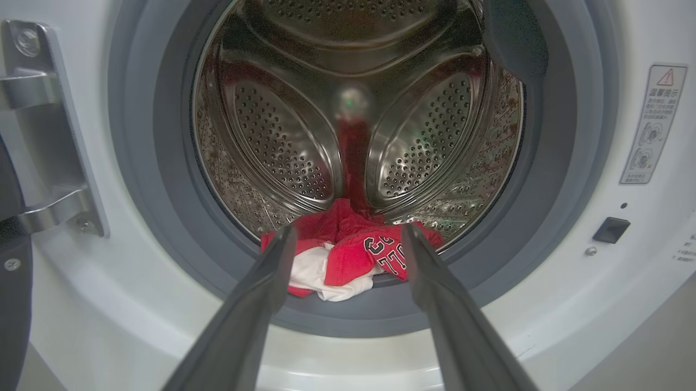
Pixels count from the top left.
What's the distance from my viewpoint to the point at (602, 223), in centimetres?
19.0cm.

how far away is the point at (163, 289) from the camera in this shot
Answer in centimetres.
22.0cm.

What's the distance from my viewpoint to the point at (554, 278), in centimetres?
21.6cm.

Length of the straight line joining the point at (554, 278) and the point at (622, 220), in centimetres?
6.7cm.

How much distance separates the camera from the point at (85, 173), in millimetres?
166mm.

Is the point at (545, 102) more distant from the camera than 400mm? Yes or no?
No.

